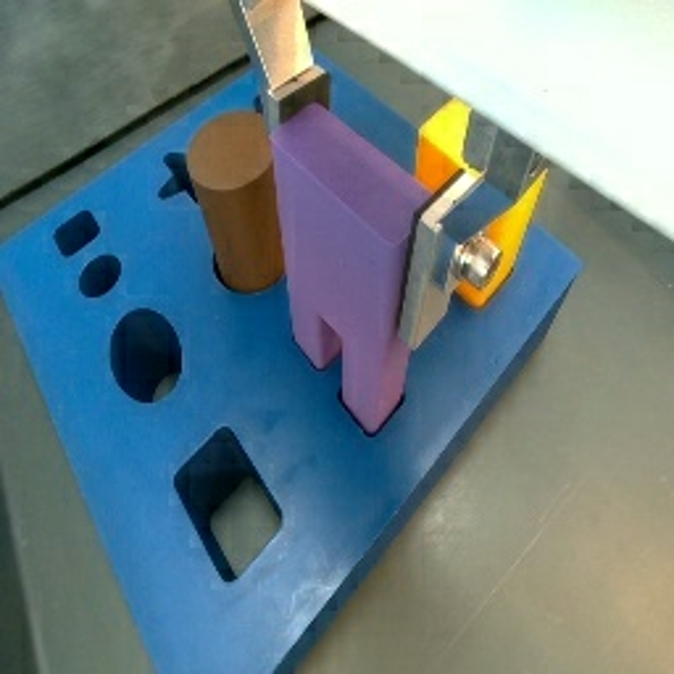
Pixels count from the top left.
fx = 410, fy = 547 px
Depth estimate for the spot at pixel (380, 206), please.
Roughly 0.122 m
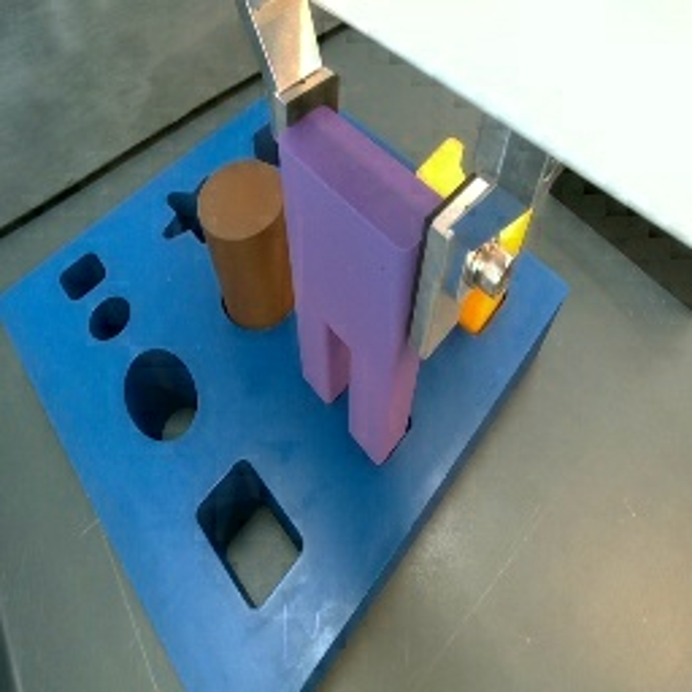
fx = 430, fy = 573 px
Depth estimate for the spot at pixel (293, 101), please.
Roughly 0.139 m
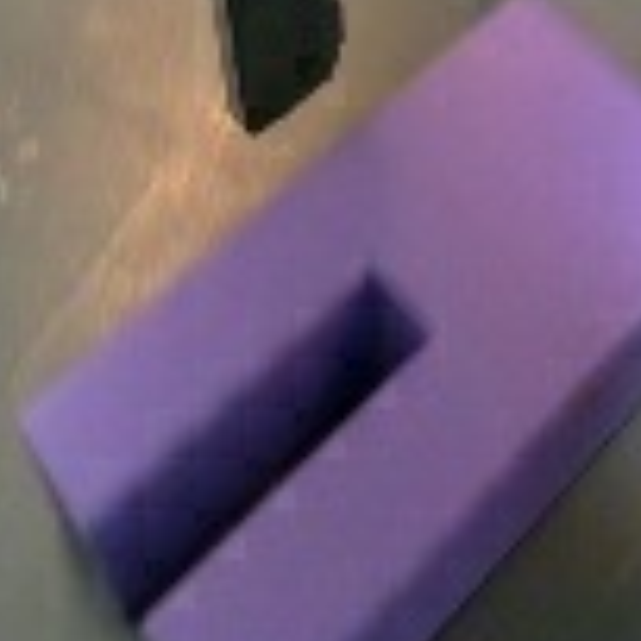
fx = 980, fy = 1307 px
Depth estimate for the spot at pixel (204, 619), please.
Roughly 0.122 m
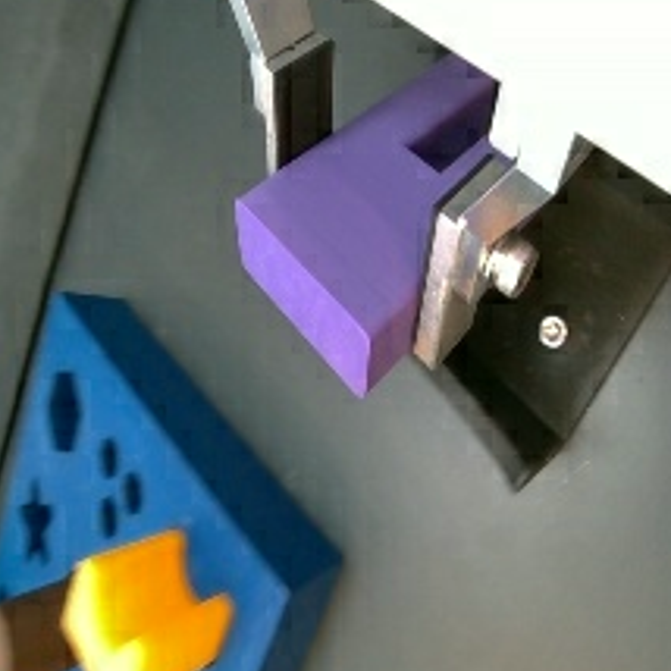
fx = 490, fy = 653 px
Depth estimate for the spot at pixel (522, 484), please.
Roughly 0.141 m
